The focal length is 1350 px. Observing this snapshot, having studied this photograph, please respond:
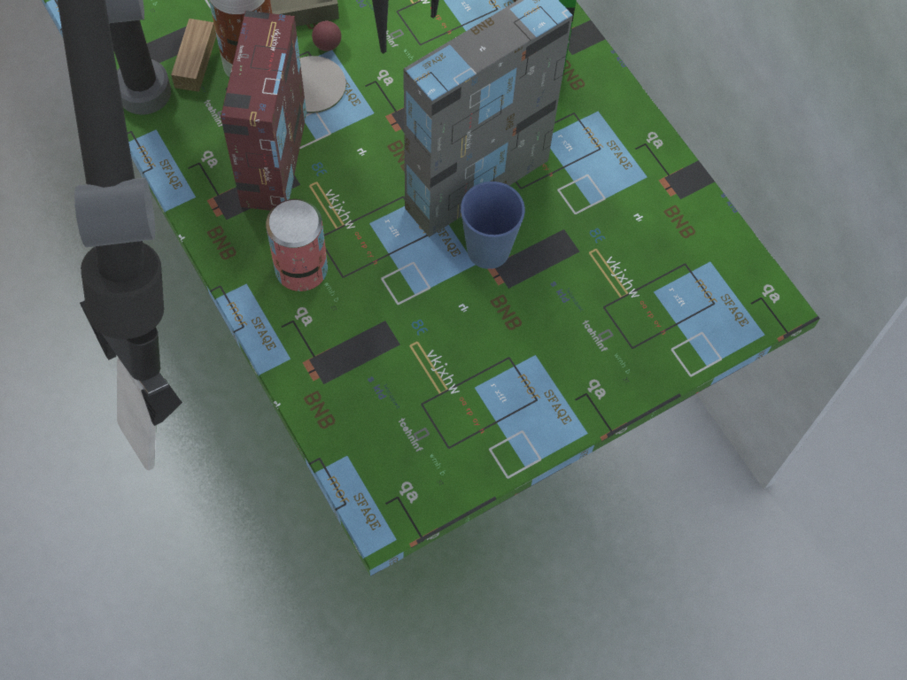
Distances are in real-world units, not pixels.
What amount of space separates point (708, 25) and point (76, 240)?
4.583 feet

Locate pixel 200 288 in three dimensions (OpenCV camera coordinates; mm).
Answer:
(-503, -103, 2693)

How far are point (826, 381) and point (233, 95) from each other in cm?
106.7

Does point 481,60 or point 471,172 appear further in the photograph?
point 471,172

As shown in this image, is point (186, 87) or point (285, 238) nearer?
point (285, 238)

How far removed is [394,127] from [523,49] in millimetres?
342

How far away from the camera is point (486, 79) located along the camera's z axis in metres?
1.496

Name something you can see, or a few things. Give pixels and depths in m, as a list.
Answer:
- ball (326,35): 1.813 m
- cup (491,217): 1.703 m

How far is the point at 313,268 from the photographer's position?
164.5 centimetres

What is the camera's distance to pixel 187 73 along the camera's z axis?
1789 mm

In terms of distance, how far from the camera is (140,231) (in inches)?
45.94

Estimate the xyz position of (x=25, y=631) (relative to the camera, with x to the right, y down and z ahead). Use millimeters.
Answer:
(-759, 517, 2400)

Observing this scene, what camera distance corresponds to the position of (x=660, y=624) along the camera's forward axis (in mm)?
2436

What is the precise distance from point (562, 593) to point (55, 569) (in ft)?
3.011

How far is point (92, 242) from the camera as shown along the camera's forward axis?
3.832 feet

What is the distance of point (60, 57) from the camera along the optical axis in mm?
2916

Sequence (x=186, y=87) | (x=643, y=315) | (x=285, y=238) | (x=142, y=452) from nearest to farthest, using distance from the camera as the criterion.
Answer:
(x=142, y=452)
(x=285, y=238)
(x=643, y=315)
(x=186, y=87)

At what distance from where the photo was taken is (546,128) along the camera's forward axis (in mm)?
1699
